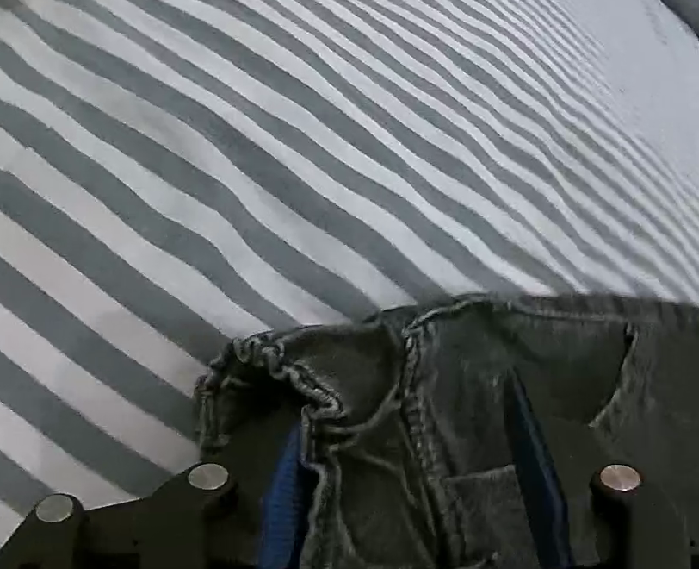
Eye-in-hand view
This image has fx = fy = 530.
The picture puts point (118, 371) at a depth of 111 millimeters.
The estimated distance from point (182, 180) to point (55, 237) is 40 millimeters.
The z-distance from the camera to point (440, 95) is 215 millimeters.
The scene depth at point (690, 211) is 307 millimeters.
Along the camera's viewing axis, point (182, 180) is 139 millimeters out.
